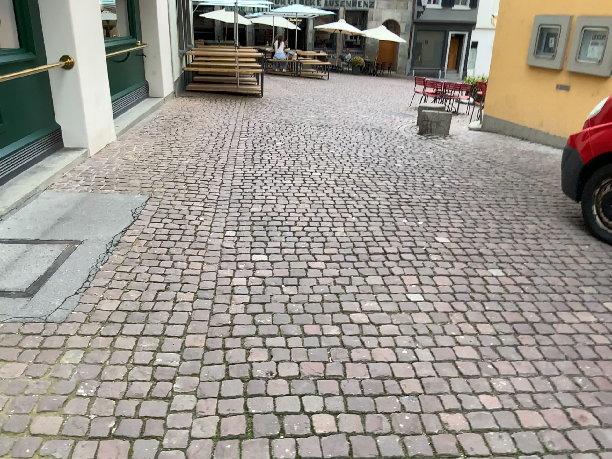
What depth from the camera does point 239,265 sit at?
3369mm

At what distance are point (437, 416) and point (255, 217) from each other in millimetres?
2438

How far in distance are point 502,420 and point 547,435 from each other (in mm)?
173

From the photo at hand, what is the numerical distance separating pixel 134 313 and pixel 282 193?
229 centimetres

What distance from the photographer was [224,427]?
2.00 metres

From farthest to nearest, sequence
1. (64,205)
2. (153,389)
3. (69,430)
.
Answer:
(64,205) → (153,389) → (69,430)

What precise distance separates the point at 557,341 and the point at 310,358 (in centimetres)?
135

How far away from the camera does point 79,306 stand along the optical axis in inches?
107

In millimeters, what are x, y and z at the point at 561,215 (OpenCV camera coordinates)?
(2367, -133, 4613)

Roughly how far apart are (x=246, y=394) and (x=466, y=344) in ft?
3.86

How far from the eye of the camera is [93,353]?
2.37m

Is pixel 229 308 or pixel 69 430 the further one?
pixel 229 308

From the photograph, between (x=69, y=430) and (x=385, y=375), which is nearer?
(x=69, y=430)

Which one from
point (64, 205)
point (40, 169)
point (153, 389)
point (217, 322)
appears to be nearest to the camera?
point (153, 389)

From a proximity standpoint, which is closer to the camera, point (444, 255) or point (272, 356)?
point (272, 356)

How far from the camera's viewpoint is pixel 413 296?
306 cm

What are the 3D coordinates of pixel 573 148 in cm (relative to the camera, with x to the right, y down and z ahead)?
(226, -68, 422)

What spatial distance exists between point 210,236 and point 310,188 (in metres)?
1.45

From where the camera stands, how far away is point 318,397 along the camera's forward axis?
2.18 metres

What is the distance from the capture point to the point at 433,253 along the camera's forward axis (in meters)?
3.69

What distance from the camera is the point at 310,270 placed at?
3342 mm

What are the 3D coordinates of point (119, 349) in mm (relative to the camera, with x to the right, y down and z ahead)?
(-861, 566, 2414)

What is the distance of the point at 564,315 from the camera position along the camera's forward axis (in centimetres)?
300
